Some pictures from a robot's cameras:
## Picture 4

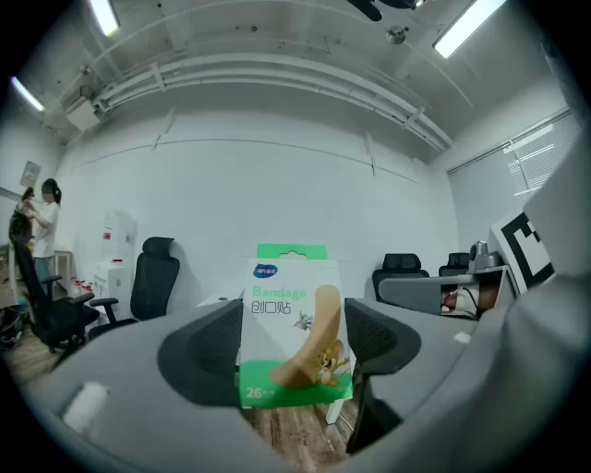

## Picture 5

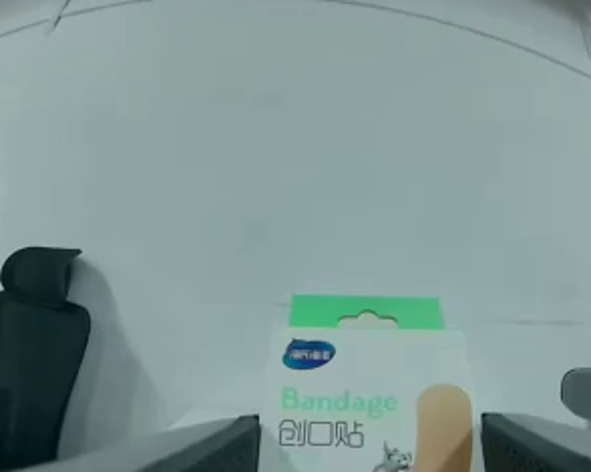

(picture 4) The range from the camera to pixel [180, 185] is 102 centimetres.
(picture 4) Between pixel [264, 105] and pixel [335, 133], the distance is 92 centimetres.
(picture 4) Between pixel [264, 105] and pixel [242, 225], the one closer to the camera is pixel [242, 225].
